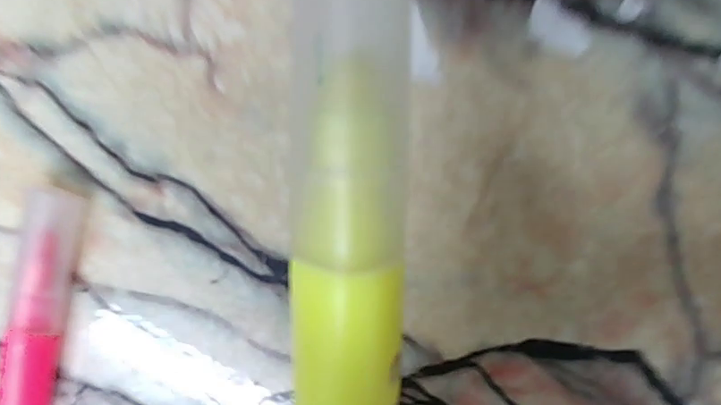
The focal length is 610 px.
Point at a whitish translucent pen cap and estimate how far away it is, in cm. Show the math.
Position in the image: (350, 18)
Endpoints: (292, 121), (408, 121)
Apparent span = 408 - 292 = 116 px
Real span ≈ 1.4 cm
Distance from the camera = focal length × real span / apparent span = 610 × 1.4 / 116 = 7.4 cm
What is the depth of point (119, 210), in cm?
13.9
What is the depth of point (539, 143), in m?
0.127
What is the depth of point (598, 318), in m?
0.125
